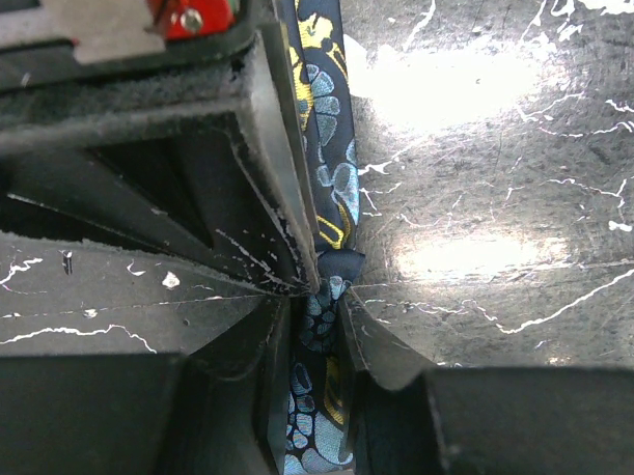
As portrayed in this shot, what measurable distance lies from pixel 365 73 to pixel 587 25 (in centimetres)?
7.2

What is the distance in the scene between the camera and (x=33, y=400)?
3.2 cm

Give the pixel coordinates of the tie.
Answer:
(327,165)

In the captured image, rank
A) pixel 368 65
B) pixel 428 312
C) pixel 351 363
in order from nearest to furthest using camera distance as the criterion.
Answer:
pixel 351 363, pixel 368 65, pixel 428 312

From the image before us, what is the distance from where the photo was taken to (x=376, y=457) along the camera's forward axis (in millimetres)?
64

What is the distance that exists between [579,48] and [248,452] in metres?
0.150

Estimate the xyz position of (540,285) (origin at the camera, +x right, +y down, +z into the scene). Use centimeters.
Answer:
(8.4, 1.8, 15.0)

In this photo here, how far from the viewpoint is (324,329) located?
0.138 metres

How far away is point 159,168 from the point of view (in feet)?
0.232

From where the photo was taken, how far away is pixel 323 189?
0.441 feet

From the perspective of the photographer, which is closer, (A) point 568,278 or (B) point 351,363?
(B) point 351,363

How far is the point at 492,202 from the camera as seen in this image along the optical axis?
14.2 cm

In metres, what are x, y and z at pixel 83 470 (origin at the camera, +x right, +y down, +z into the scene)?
(-0.017, 0.017, 0.029)

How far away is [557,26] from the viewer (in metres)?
0.127

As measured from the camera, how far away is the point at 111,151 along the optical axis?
61 mm

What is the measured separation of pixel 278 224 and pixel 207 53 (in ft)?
0.133

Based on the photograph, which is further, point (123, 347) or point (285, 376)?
point (123, 347)

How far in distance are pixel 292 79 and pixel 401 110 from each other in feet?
0.159
